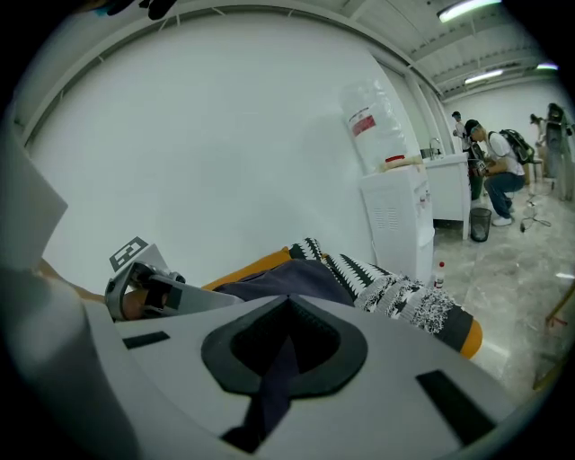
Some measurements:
Operator: Quick one: depth of the spot at x=303, y=199? Tell me briefly.
Robot: 655 millimetres or so.
Operator: Tell me the distance between the spot at x=303, y=199 and the spot at x=174, y=145. Answer in a sentence.
Robot: It comes to 661 millimetres.
Operator: So how far is the spot at x=375, y=119 from the spot at x=237, y=167? Tell me briefly.
Robot: Somewhere around 673 millimetres.
Operator: Tell me the distance from the viewpoint to the spot at x=180, y=177. Tell me briefly.
Robot: About 474 millimetres.
Operator: Along the viewing direction, how far away is the spot at x=375, y=119? Answer in a sentence.
Robot: It's 465 millimetres away.
Operator: Estimate the distance that separates the spot at x=180, y=177 and the spot at x=191, y=241. Tell me briefly.
Robot: Looks like 283 millimetres.
